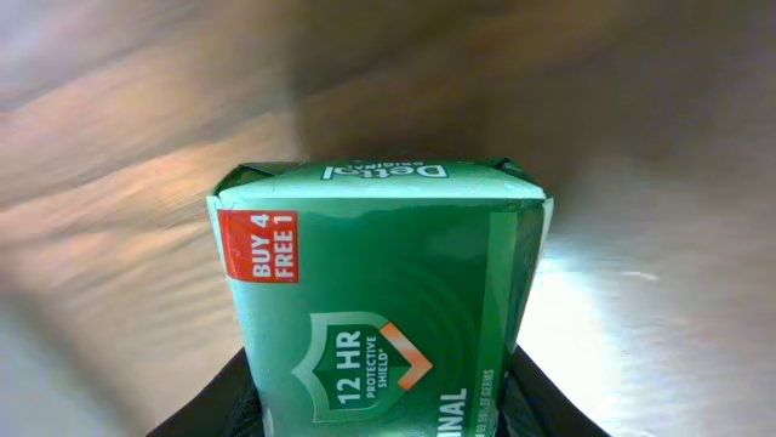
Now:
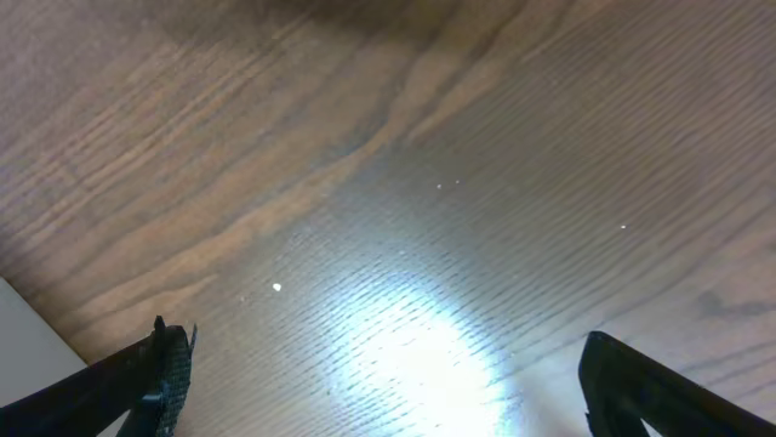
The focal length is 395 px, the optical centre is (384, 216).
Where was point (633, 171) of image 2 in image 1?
out of view
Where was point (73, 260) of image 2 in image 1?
out of view
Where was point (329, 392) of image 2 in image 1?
out of view
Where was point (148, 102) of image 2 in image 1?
out of view
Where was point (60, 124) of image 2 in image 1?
out of view
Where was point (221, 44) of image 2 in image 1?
out of view
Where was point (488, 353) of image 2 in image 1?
out of view
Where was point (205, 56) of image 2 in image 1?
out of view
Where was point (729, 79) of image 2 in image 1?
out of view
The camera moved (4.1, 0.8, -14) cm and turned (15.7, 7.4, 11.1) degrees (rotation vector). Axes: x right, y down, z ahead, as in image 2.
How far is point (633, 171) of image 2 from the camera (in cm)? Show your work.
Match in image 1: out of view, so can't triangulate
Depth ≈ 22.4 cm
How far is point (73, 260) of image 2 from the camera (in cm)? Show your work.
Match in image 1: out of view, so can't triangulate
Depth ≈ 23.8 cm
